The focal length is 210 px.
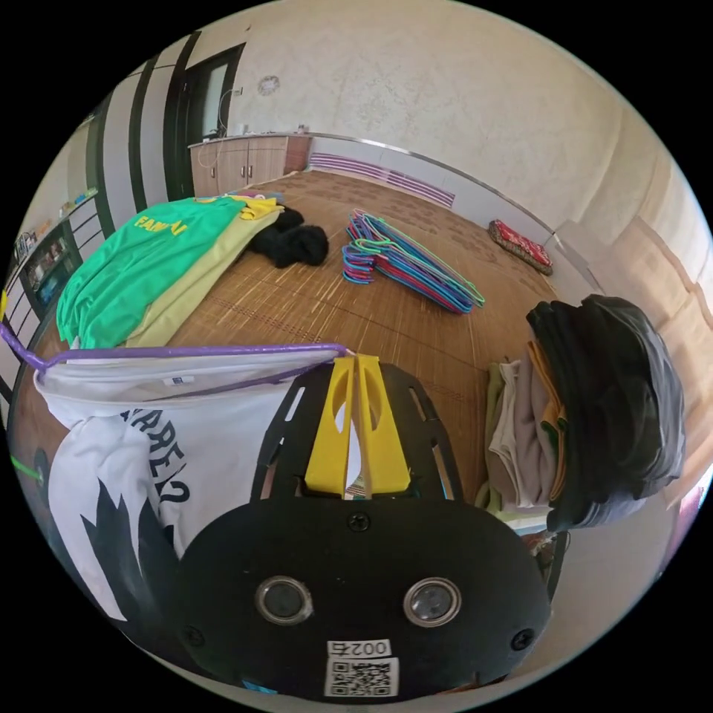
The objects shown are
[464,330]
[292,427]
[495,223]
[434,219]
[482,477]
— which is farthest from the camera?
[495,223]

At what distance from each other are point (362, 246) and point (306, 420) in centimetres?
46.4

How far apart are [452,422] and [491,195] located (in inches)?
91.96

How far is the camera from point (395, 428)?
7.7 centimetres

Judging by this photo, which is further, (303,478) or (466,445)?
(466,445)

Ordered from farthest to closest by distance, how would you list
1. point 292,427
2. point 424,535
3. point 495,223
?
1. point 495,223
2. point 292,427
3. point 424,535

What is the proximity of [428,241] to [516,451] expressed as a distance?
986 mm

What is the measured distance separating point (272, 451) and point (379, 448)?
1.52 inches

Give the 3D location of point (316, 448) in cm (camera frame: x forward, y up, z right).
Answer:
(6.9, -3.2, -1.5)

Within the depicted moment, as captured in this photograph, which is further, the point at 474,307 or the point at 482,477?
the point at 474,307

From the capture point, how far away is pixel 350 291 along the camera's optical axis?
522mm

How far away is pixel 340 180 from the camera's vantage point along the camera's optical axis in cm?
148.4

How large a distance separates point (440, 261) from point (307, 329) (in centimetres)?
44.5

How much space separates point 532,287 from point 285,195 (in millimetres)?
1679

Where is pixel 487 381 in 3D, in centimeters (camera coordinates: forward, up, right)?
(46.9, -5.7, 32.6)

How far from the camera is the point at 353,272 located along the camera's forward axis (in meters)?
0.521

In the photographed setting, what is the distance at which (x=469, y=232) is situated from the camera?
1.339m

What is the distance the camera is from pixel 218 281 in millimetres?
441

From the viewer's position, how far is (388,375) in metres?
0.102

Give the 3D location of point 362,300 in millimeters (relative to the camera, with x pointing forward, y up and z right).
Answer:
(512, 147, 8)

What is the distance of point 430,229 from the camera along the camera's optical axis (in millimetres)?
1070

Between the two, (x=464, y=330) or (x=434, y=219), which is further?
(x=434, y=219)

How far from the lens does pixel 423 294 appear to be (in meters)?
0.596
